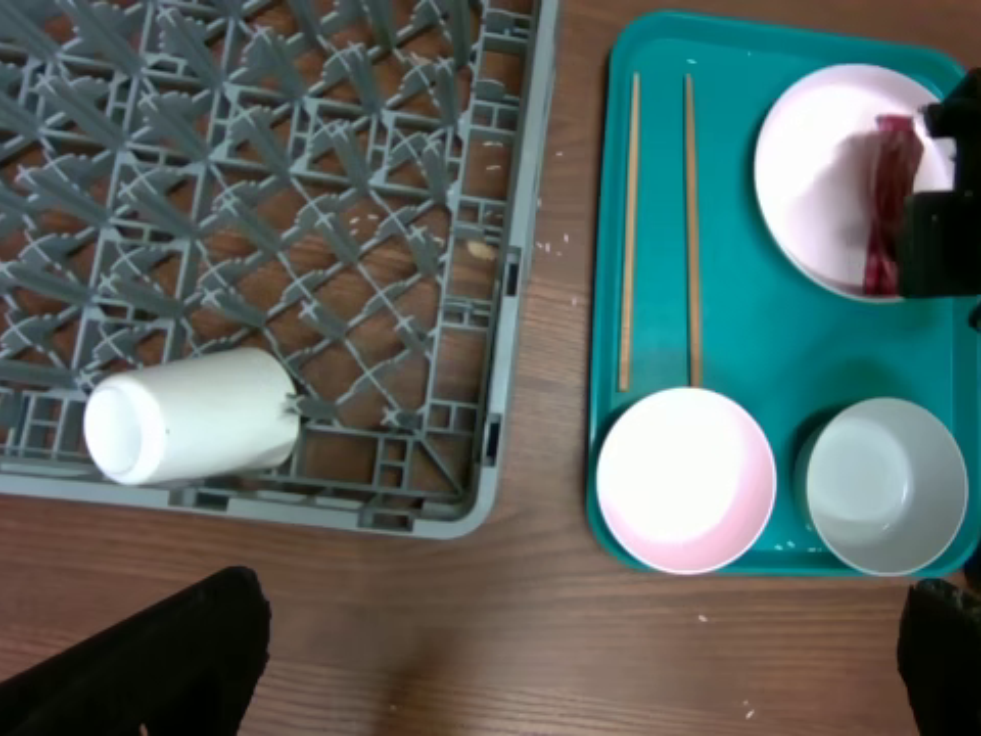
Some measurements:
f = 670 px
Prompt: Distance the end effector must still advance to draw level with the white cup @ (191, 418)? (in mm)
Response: 222

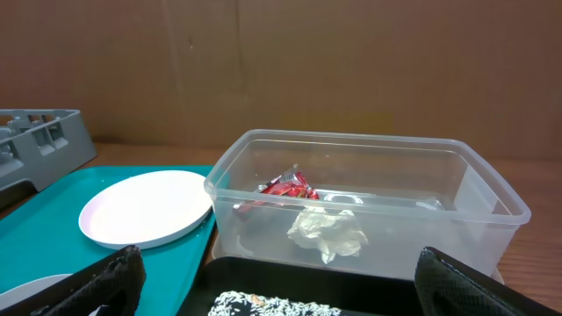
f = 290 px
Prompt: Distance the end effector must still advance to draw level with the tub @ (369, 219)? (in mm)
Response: 154

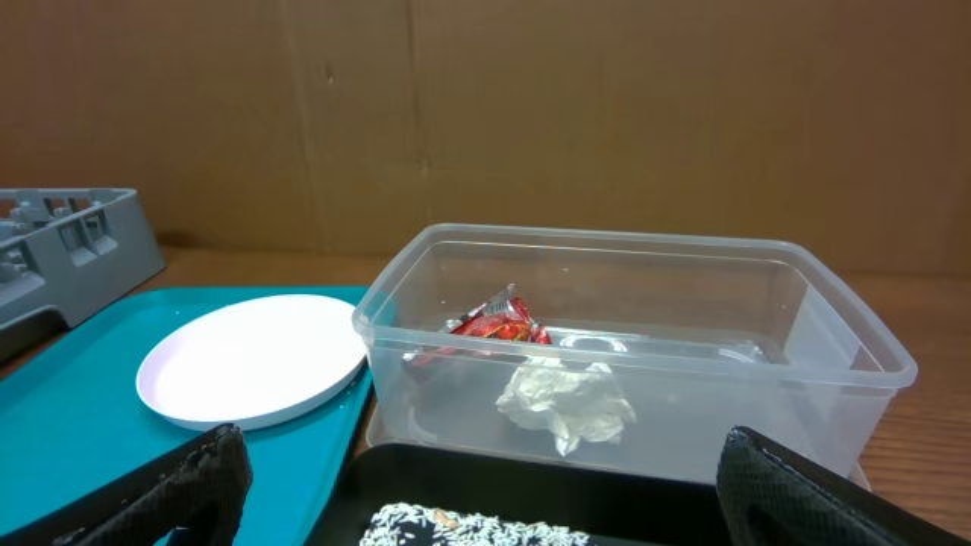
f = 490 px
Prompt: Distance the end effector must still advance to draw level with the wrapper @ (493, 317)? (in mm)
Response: 290

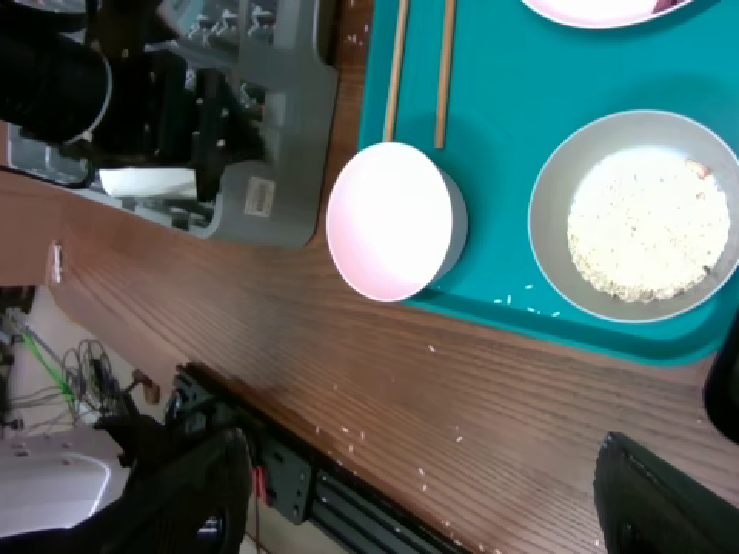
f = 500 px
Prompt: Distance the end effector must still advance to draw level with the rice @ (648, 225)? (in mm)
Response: 222

